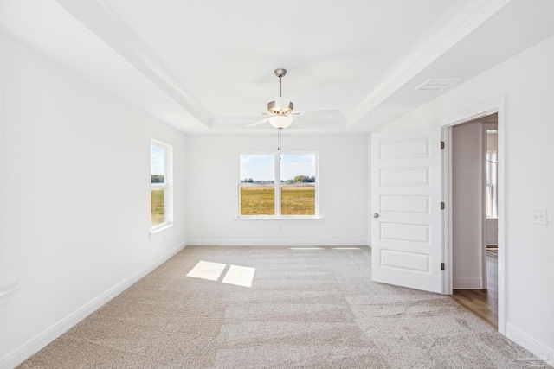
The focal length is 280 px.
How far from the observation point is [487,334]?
246 centimetres

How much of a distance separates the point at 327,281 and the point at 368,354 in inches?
64.3

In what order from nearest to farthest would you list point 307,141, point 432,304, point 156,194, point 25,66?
1. point 25,66
2. point 432,304
3. point 156,194
4. point 307,141

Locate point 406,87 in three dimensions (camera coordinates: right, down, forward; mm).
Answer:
(1417, -1062, 3041)

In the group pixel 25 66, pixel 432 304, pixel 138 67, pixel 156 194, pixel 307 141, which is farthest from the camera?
pixel 307 141

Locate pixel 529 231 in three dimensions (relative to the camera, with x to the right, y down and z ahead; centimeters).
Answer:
(203, 38, 223)

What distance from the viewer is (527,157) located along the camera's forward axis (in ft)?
7.30

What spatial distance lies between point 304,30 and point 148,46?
141 centimetres

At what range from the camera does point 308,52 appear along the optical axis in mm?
2656

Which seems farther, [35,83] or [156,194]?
[156,194]

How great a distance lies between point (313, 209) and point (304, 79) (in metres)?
3.31

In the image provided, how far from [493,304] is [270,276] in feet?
8.79

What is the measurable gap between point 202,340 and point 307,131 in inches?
165

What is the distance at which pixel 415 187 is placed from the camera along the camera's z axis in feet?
11.5

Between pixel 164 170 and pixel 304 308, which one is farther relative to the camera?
pixel 164 170

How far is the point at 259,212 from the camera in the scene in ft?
20.0

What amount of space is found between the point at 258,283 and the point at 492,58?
347 cm

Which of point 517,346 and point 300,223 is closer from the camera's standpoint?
point 517,346

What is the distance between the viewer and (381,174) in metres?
3.82

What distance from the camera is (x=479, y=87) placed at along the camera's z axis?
8.89ft

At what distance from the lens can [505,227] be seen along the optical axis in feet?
8.04

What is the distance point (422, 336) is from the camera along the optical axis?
244 centimetres

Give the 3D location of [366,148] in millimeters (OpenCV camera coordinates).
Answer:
(1927, -782, 5973)
